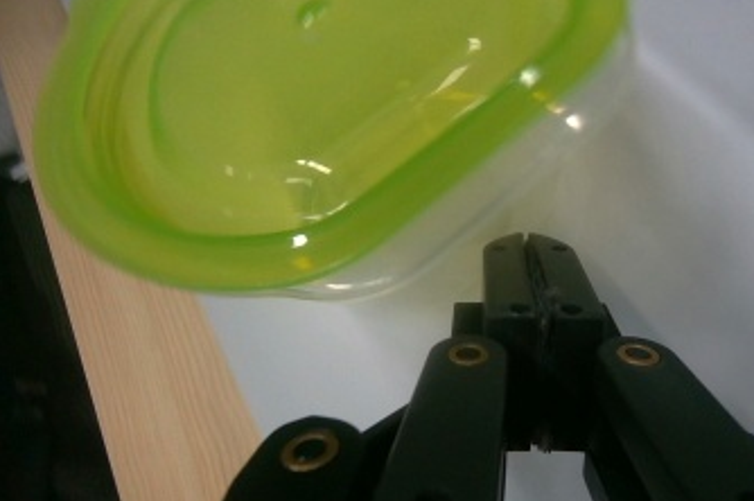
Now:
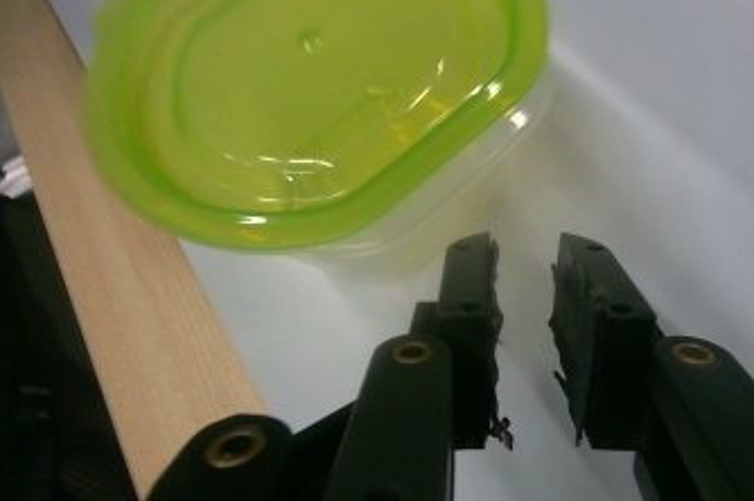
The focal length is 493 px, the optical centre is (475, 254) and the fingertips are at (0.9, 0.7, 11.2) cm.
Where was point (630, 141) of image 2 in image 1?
[706, 145]
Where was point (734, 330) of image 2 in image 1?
out of view
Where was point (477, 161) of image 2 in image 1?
[527, 165]
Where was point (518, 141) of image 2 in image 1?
[577, 144]
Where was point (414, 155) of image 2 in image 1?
[442, 148]
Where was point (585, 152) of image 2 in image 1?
[656, 159]
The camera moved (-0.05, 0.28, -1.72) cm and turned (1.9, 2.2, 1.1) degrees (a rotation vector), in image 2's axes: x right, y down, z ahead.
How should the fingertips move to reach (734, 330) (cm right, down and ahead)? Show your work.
In image 1: out of view, so can't triangulate
Depth by eye ~ 13.0 cm
Right of the camera = (x - centre x) * depth / focal length = (734 - 475) * 13.0 / 493 = 6.8 cm
Down from the camera = (y - centre y) * depth / focal length = (330 - 254) * 13.0 / 493 = 2.0 cm
From the fingertips = (right, down, depth) - fingertips = (6.8, 2.0, 13.0) - (0.9, 0.7, 11.2) = (5.9, 1.3, 1.8) cm
Between the fingers? no
